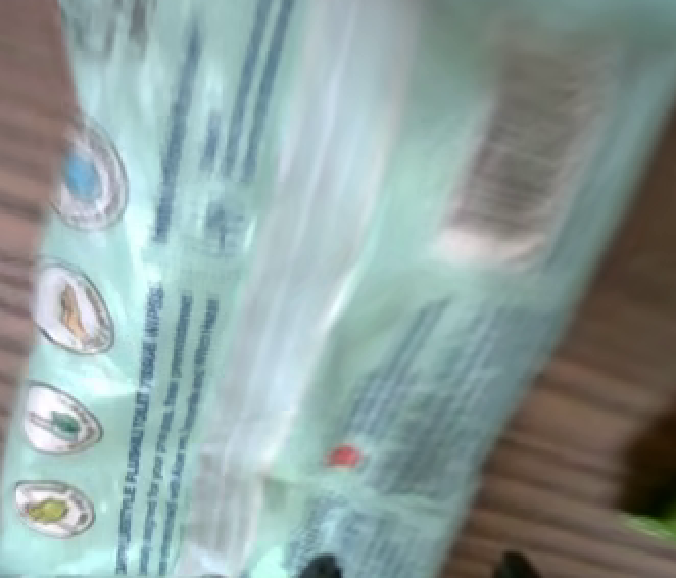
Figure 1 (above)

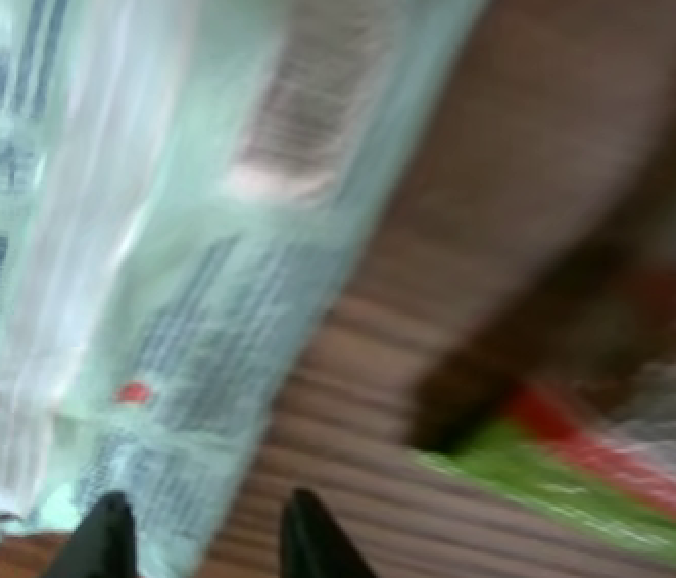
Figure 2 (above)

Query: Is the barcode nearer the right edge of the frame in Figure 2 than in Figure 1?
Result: no
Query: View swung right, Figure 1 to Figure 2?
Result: yes
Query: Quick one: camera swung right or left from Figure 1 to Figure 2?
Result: right
